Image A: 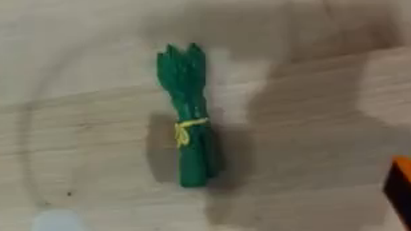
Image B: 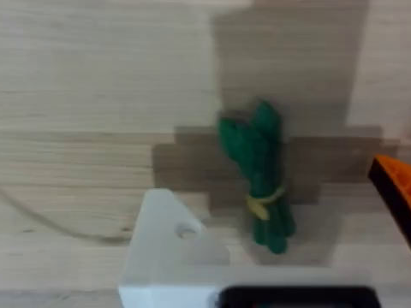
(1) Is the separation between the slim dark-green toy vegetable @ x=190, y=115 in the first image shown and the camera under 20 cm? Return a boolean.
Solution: False
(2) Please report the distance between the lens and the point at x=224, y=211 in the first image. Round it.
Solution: Approximately 36 cm.
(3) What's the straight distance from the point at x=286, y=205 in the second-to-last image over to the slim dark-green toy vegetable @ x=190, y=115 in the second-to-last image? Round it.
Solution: Approximately 10 cm.
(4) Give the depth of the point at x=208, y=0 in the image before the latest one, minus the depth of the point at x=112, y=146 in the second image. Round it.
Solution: 16 cm.
